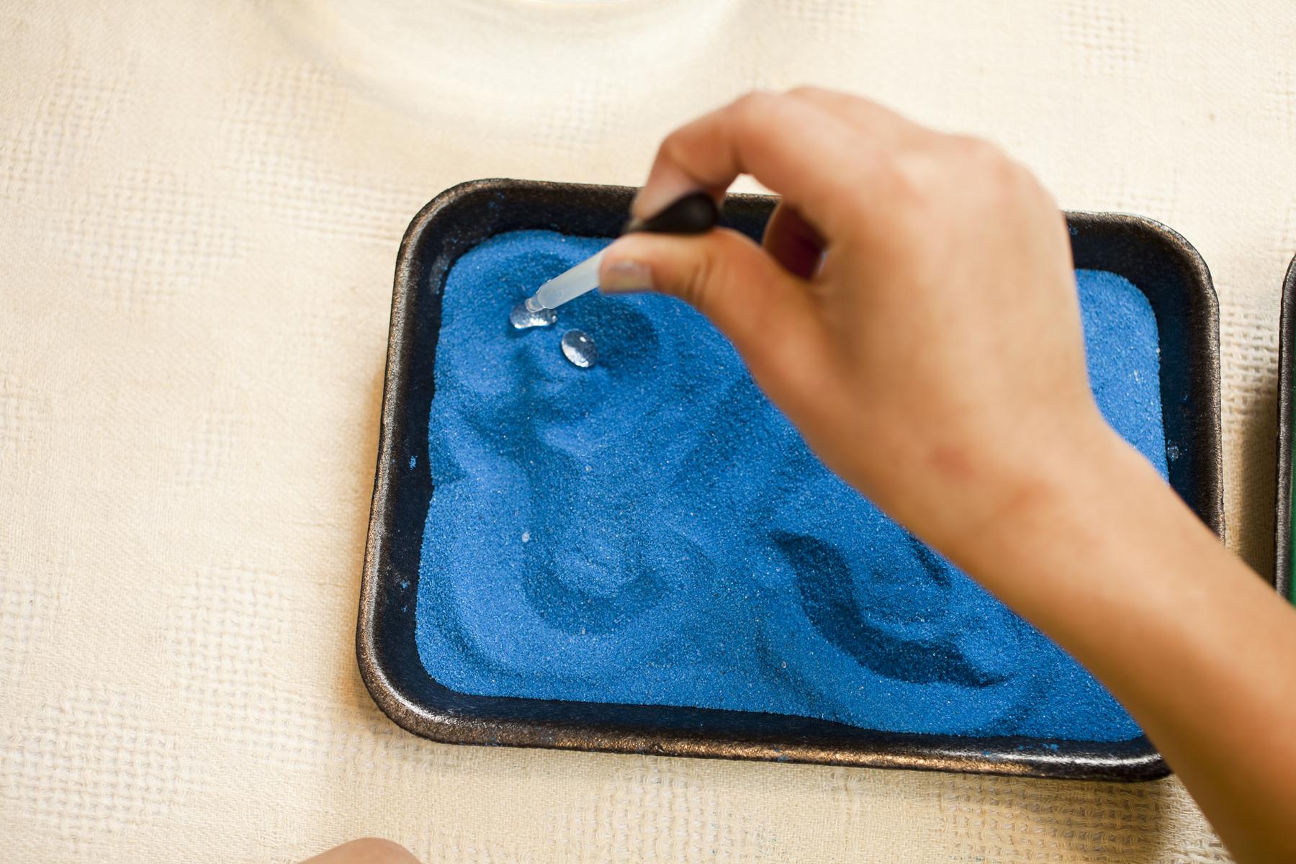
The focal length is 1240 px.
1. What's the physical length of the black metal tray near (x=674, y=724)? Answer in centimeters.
24.0
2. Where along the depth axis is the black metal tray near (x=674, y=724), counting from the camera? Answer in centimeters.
34.2
